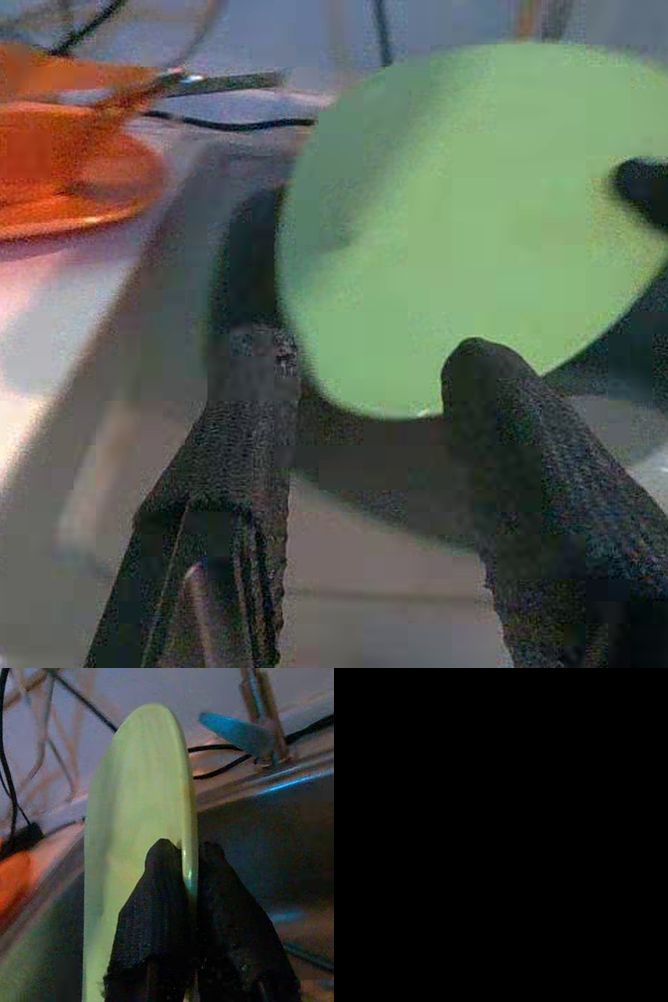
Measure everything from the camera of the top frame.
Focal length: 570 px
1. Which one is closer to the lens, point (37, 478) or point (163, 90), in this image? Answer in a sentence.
When point (37, 478) and point (163, 90) are compared by distance to the camera, the closer is point (37, 478).
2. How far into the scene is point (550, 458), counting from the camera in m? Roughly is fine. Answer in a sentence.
From where the picture was taken, point (550, 458) is about 0.07m away.
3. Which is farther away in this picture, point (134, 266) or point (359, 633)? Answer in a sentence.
Measured from the camera, the farther of point (134, 266) and point (359, 633) is point (134, 266).
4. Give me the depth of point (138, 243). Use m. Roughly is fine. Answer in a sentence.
The range from the camera to point (138, 243) is 0.28m.
